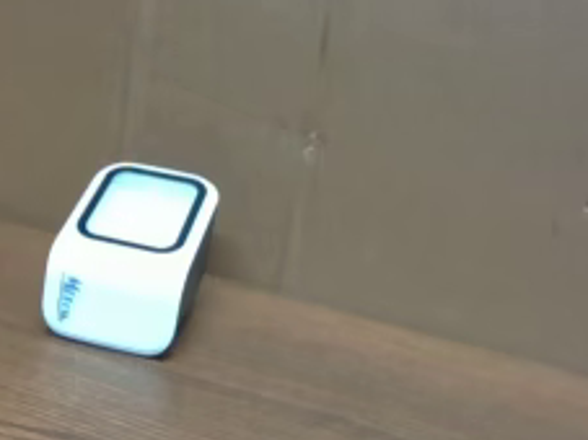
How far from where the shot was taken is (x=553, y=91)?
57.8 centimetres

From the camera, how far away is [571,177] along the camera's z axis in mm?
588

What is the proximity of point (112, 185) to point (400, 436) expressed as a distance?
0.824 feet

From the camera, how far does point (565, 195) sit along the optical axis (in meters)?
0.592

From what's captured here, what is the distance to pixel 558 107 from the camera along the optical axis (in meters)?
0.579

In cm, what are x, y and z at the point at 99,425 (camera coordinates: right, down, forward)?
(-10.5, 11.2, 43.9)

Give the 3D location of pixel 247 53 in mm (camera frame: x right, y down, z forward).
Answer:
(-36, -120, 625)

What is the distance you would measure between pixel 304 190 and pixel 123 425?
25.5 cm

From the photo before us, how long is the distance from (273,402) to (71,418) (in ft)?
0.403

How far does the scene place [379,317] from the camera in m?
0.646

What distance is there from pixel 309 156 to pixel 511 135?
13.8 centimetres

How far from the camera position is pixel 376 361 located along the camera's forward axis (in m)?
0.579

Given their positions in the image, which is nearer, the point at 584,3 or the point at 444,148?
the point at 584,3

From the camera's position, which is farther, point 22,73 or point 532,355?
point 22,73

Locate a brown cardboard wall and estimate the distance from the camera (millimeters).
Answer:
(519,73), 581 millimeters

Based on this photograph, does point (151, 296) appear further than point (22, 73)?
No

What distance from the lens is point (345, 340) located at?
0.602 m

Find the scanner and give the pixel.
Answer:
(130, 262)

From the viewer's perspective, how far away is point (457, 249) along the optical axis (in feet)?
2.028
